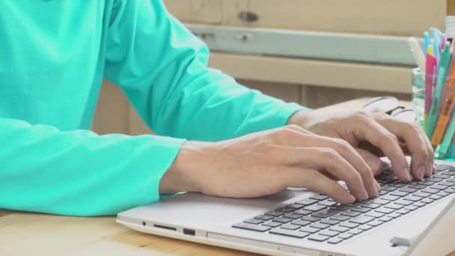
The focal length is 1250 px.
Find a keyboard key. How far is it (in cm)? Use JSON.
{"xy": [289, 233], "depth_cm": 107.0}
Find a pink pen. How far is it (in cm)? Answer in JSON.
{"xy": [429, 80], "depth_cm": 148.1}
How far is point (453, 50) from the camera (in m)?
1.47
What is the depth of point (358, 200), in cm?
117.6
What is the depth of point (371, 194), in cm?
118.7
